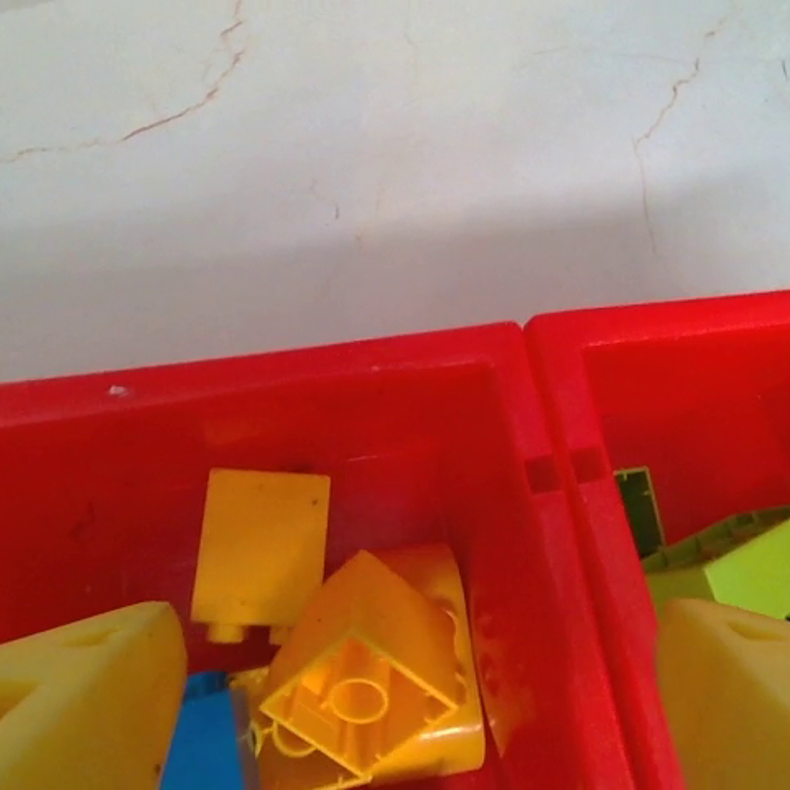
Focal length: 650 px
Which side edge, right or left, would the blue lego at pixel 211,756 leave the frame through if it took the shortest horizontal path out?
left
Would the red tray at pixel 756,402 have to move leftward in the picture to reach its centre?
yes
